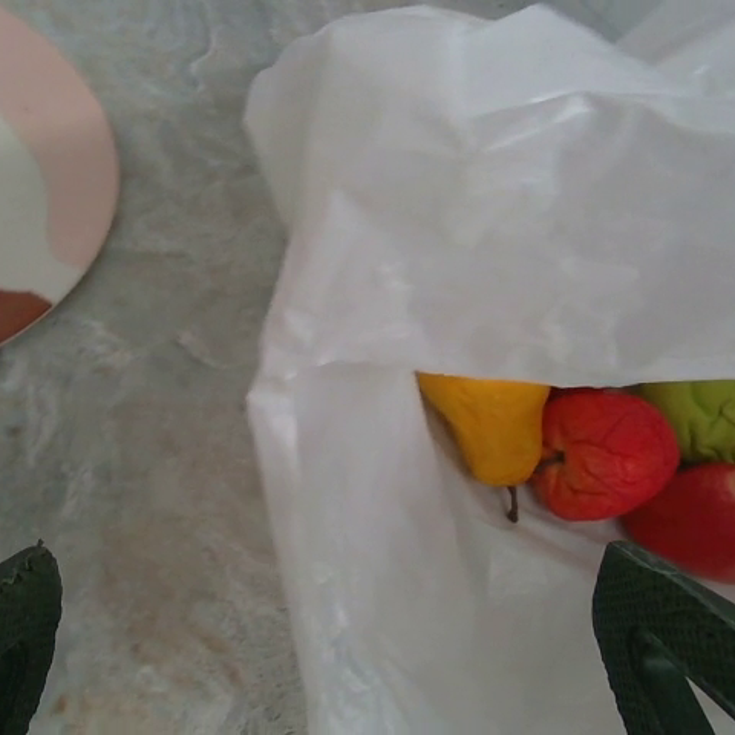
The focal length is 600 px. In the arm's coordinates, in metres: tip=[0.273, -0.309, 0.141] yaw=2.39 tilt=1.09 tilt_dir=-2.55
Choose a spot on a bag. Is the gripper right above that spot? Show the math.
Bag: pixel (521, 199)
Spot straight below the gripper: (172, 667)
Error right in the picture ≈ 0.025 m
Error up in the picture ≈ 0.061 m
Picture right, in the arm's axes = (cos(yaw), sin(yaw)) = (cos(2.39), sin(2.39)) = (-0.731, 0.683)
Picture up, in the arm's axes = (-sin(yaw), cos(yaw)) = (-0.683, -0.731)
Move = error right × picture right + error up × picture up = 0.025 × (-0.731, 0.683) + 0.061 × (-0.683, -0.731) = (-0.060, -0.028) m
Target = tip + move = (0.273, -0.309) + (-0.060, -0.028) = (0.213, -0.337) m
Length of the move = √((-0.060)² + (-0.028)²) = 0.066 m
Lined up (within 0.02 m)? 0.066 ≥ 0.02, so no
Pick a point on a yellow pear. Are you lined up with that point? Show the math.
Yellow pear: pixel (490, 421)
Spot straight below the gripper: (172, 667)
Error right in the picture ≈ 0.114 m
Error up in the picture ≈ 0.094 m
Picture right, in the arm's axes = (cos(yaw), sin(yaw)) = (cos(2.39), sin(2.39)) = (-0.731, 0.683)
Picture up, in the arm's axes = (-sin(yaw), cos(yaw)) = (-0.683, -0.731)
Move = error right × picture right + error up × picture up = 0.114 × (-0.731, 0.683) + 0.094 × (-0.683, -0.731) = (-0.148, 0.009) m
Target = tip + move = (0.273, -0.309) + (-0.148, 0.009) = (0.125, -0.300) m
Length of the move = √((-0.148)² + 0.009²) = 0.148 m
Lined up (within 0.02 m)? 0.148 ≥ 0.02, so no
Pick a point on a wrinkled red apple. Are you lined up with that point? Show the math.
Wrinkled red apple: pixel (605, 452)
Spot straight below the gripper: (172, 667)
Error right in the picture ≈ 0.164 m
Error up in the picture ≈ 0.084 m
Picture right, in the arm's axes = (cos(yaw), sin(yaw)) = (cos(2.39), sin(2.39)) = (-0.731, 0.683)
Picture up, in the arm's axes = (-sin(yaw), cos(yaw)) = (-0.683, -0.731)
Move = error right × picture right + error up × picture up = 0.164 × (-0.731, 0.683) + 0.084 × (-0.683, -0.731) = (-0.177, 0.051) m
Target = tip + move = (0.273, -0.309) + (-0.177, 0.051) = (0.096, -0.258) m
Length of the move = √((-0.177)² + 0.051²) = 0.184 m
Lined up (within 0.02 m)? 0.184 ≥ 0.02, so no
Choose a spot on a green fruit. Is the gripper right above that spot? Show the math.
Green fruit: pixel (712, 417)
Spot straight below the gripper: (172, 667)
Error right in the picture ≈ 0.242 m
Error up in the picture ≈ 0.116 m
Picture right, in the arm's axes = (cos(yaw), sin(yaw)) = (cos(2.39), sin(2.39)) = (-0.731, 0.683)
Picture up, in the arm's axes = (-sin(yaw), cos(yaw)) = (-0.683, -0.731)
Move = error right × picture right + error up × picture up = 0.242 × (-0.731, 0.683) + 0.116 × (-0.683, -0.731) = (-0.256, 0.080) m
Target = tip + move = (0.273, -0.309) + (-0.256, 0.080) = (0.017, -0.229) m
Length of the move = √((-0.256)² + 0.080²) = 0.268 m
Lined up (within 0.02 m)? 0.268 ≥ 0.02, so no
